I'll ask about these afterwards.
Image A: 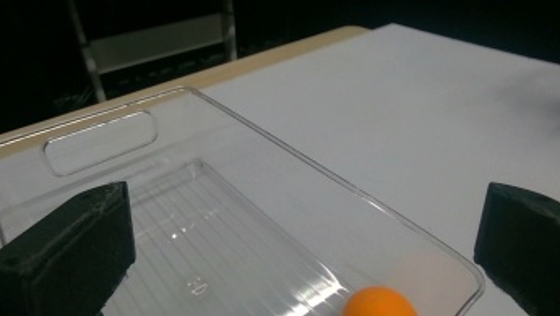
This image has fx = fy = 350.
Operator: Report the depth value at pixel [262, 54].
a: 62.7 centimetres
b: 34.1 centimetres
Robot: a
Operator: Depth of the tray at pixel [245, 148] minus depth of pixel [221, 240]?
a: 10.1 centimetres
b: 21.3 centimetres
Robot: a
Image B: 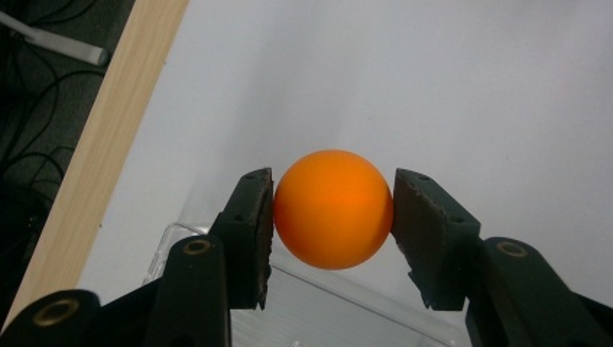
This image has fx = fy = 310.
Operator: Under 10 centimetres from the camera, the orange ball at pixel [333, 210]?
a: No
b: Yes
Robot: b
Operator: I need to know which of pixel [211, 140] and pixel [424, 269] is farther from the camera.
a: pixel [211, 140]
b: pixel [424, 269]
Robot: a
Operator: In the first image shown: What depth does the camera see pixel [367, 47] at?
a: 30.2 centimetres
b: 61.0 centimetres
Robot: b
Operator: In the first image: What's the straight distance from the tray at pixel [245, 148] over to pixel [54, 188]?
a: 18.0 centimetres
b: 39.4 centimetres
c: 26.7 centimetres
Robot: a
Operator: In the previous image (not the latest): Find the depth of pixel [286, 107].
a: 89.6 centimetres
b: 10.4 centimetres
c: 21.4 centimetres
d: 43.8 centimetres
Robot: d
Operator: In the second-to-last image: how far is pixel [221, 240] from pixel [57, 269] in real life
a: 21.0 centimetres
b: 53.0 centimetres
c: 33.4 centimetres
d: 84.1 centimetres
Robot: a
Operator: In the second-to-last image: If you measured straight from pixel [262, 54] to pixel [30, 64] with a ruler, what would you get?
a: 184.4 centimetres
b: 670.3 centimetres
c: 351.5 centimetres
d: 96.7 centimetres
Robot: d
